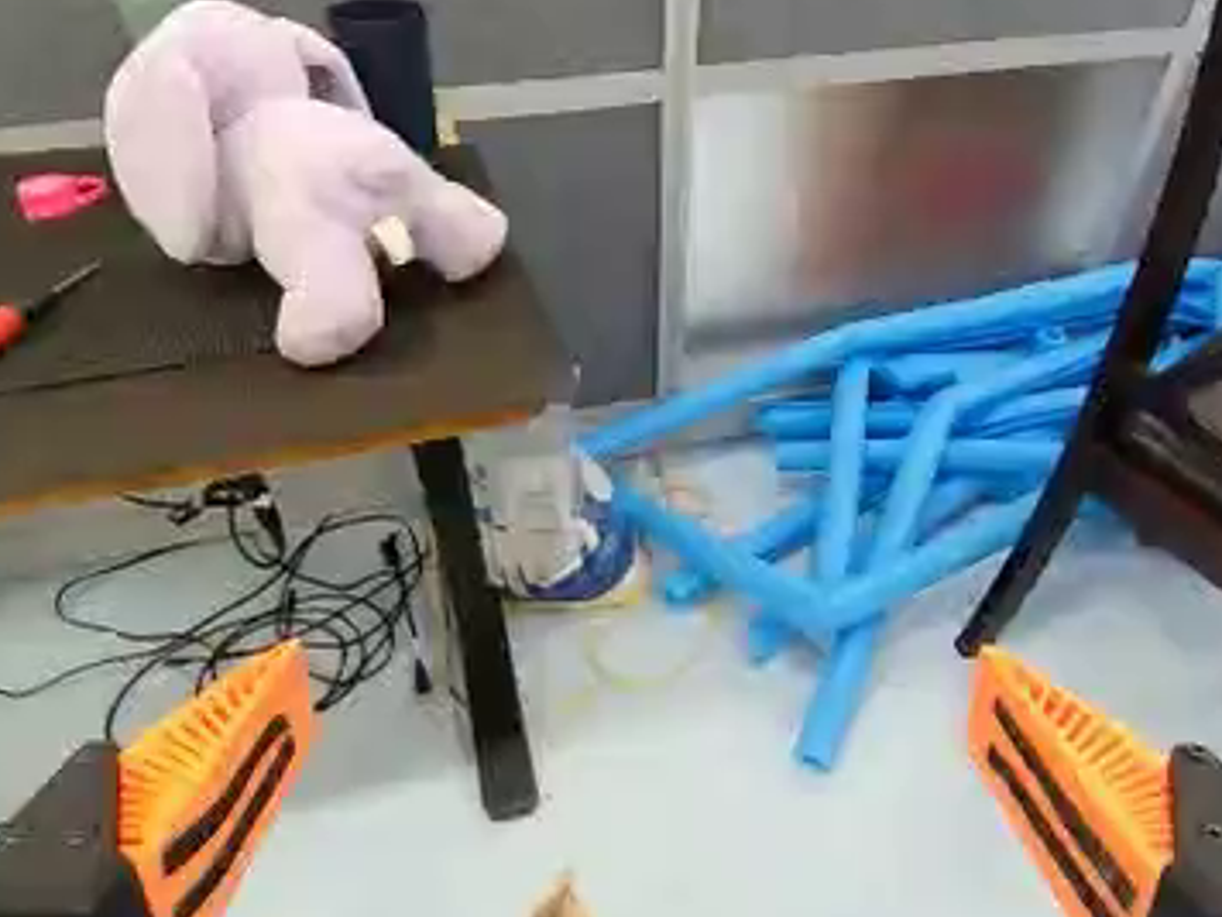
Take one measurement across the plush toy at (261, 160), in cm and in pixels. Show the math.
True size: about 23.9 cm
Edges: (143, 42), (376, 275)
Size in pixels = sqrt((376 - 143)^2 + (275 - 42)^2) = 330 px
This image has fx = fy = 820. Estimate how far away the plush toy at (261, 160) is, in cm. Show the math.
Depth = focal length * true size / size in pixels = 820 * 23.9 / 330 = 59.4 cm
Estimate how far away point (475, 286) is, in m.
0.735
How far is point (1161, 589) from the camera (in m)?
1.360
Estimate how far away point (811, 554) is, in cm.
136.1
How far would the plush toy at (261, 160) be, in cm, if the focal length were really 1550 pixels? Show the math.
Depth = focal length * true size / size in pixels = 1550 * 23.9 / 330 = 112.3 cm
